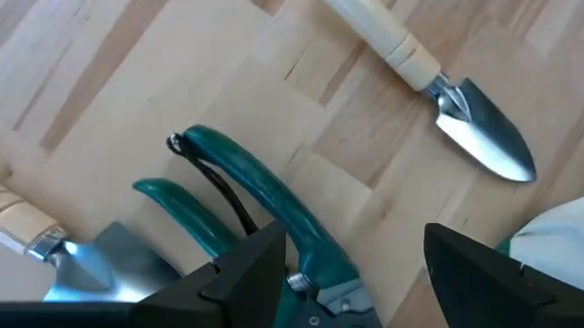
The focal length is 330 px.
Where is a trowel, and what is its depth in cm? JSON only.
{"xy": [472, 120], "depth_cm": 16.7}
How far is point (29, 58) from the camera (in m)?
0.139
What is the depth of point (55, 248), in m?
0.135
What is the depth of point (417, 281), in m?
0.166
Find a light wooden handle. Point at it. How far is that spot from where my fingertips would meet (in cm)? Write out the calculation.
Where the fingertips would meet: pixel (355, 241), depth ≈ 11.0 cm
Light wooden handle: pixel (371, 19), depth ≈ 15.4 cm
Forward = object depth − fingertip depth = 15.4 − 11.0 = 4.4 cm
Right of the fingertips ≈ 1.2 cm
Down from the fingertips ≈ -9.7 cm
Total distance = √(forward² + right² + down²) = √(4.4² + 1.2² + (-9.7)²) = 10.7 cm
